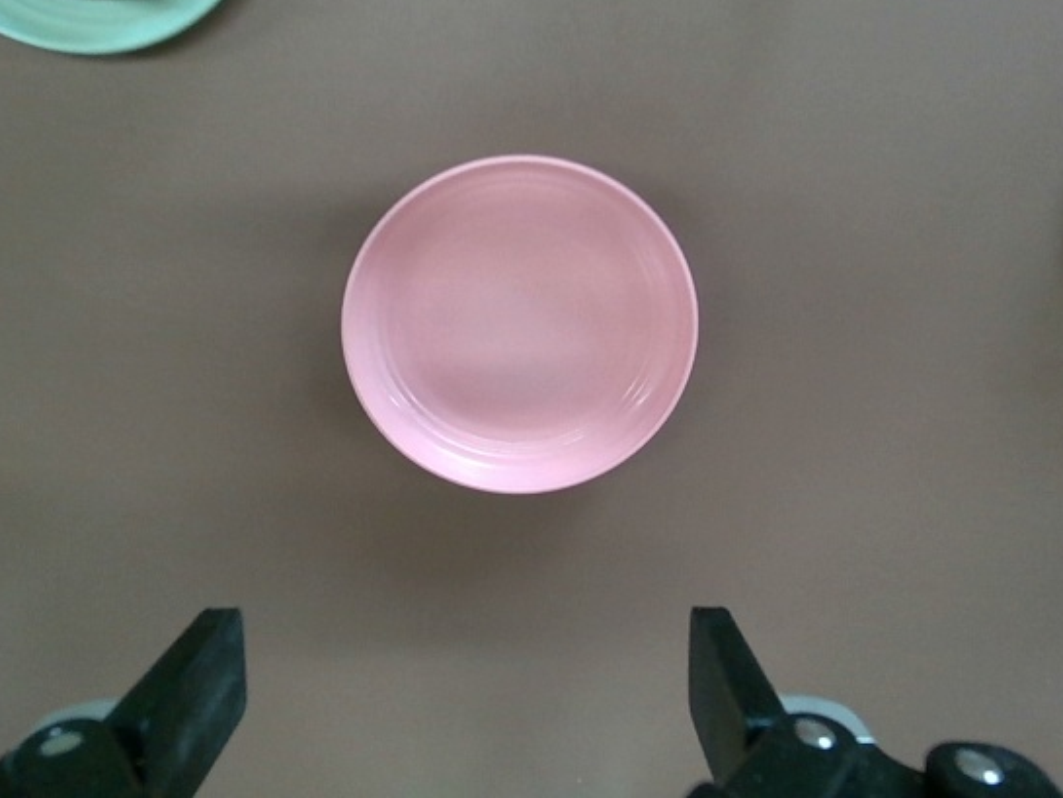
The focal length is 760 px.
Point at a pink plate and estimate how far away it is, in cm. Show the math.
Pixel: (521, 301)
Edge pixels: (363, 246), (676, 402)
Size in the image = √((676 - 363)² + (402 - 246)²) = 350 px
True size ≈ 19.6 cm
Depth = focal length × true size / size in the image = 760 × 19.6 / 350 = 42.6 cm
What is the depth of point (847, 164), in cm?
42.0
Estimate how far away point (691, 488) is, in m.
0.48
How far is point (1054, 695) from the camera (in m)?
0.55
